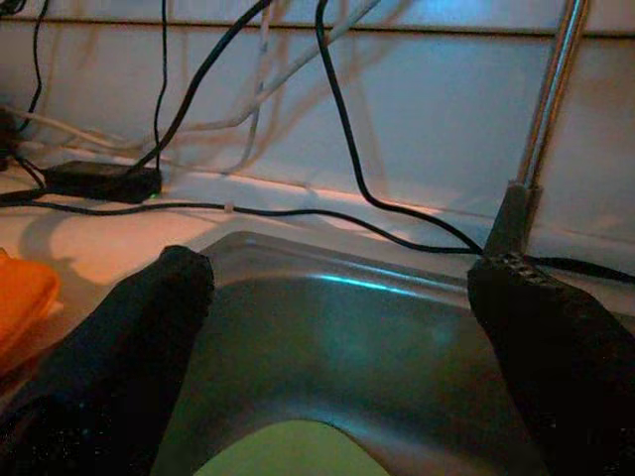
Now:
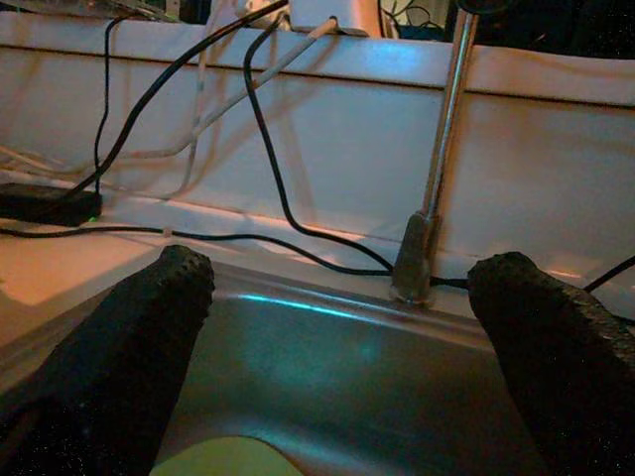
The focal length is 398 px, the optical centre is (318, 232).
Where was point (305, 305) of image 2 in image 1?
[376, 285]
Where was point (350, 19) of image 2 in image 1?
out of view
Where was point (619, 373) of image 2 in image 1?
on the gripper
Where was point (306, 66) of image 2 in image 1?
[383, 17]
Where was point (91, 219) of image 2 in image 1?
[152, 196]
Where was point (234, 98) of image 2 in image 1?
[299, 61]
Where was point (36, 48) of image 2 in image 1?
[94, 19]
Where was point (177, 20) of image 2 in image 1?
out of view
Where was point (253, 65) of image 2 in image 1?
[325, 19]
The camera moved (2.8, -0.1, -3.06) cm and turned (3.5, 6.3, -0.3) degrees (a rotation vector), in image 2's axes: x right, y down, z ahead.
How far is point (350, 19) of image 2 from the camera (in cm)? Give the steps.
Same point in image 1: out of view, so can't triangulate
Estimated depth ≈ 33.8 cm
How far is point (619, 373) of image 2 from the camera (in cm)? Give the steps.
Same point in image 1: it moves with the camera, so can't triangulate
Estimated depth ≈ 6.0 cm
